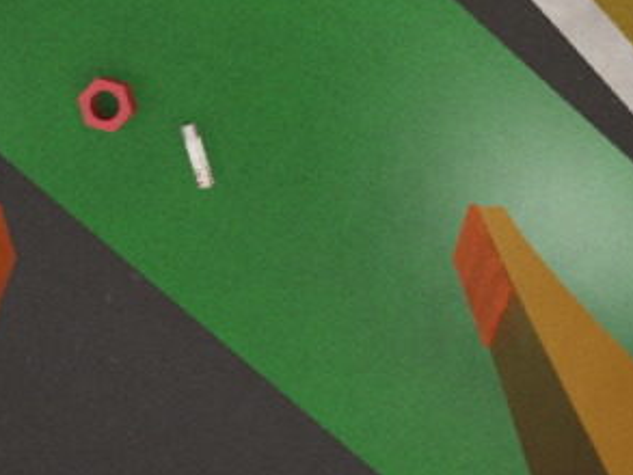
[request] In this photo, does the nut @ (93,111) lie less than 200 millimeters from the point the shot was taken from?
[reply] no
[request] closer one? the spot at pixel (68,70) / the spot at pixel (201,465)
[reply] spot at pixel (68,70)
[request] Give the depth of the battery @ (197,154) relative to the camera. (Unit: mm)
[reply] 414
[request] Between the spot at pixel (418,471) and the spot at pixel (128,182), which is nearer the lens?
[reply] spot at pixel (128,182)
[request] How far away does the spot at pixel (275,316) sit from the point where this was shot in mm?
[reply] 467
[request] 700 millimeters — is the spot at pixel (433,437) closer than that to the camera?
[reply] yes
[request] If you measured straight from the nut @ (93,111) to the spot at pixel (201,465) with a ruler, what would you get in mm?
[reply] 283
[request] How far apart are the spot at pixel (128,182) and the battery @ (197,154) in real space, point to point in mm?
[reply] 57
